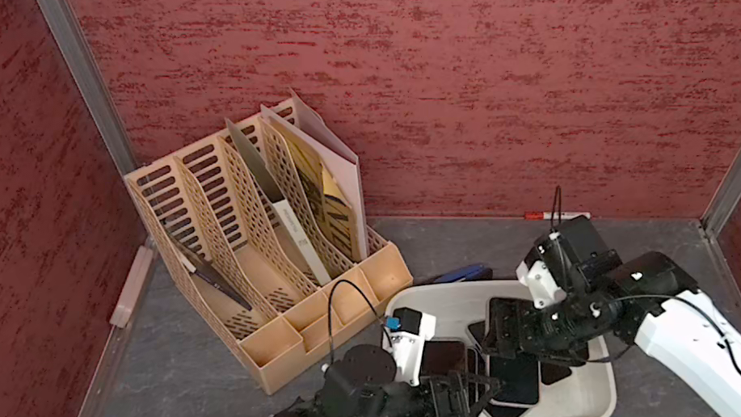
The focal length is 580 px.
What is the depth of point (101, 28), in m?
0.953
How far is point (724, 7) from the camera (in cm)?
91.9
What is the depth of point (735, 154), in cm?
113.7
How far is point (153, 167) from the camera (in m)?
0.932
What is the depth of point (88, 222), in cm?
103.2
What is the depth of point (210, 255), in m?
1.119
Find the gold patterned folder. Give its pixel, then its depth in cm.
(335, 191), 92.8 cm
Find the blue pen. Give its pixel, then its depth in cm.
(476, 270), 112.6 cm
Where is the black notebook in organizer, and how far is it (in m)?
(205, 268), 1.125 m
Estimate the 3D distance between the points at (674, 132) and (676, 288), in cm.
67.8
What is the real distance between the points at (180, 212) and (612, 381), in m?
0.770
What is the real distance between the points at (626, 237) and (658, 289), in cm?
71.6
